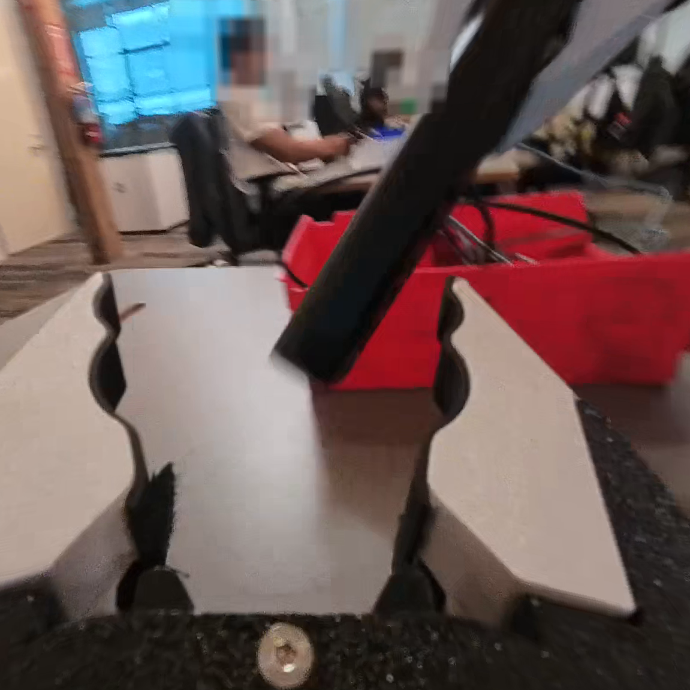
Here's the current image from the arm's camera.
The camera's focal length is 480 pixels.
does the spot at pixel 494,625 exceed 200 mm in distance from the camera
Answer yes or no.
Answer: No
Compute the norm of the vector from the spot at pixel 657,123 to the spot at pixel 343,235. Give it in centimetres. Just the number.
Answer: 474
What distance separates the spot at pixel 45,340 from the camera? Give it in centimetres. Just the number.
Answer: 9
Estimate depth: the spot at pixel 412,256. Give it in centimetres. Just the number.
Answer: 16
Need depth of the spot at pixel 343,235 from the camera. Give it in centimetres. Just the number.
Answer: 16
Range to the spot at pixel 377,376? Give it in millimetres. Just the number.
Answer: 386
